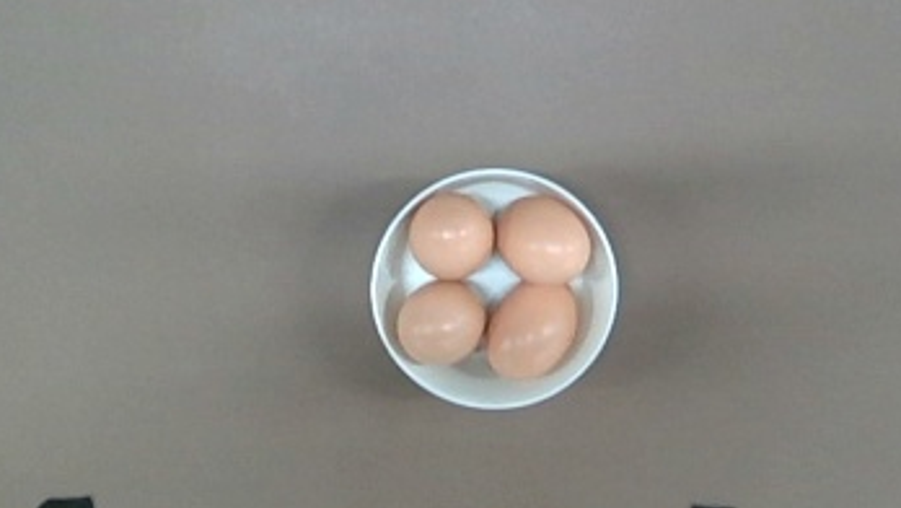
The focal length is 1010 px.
Query: Would you mind estimating how wide the white bowl is, in centimeters? Digits only.
Result: 12.1
Query: Width of the topmost egg at <451, 234> please. Answer in centimeters. Digits only.
Result: 4.0
Query: Say the depth of the white bowl. Answer in centimeters. Digits only.
Result: 50.5
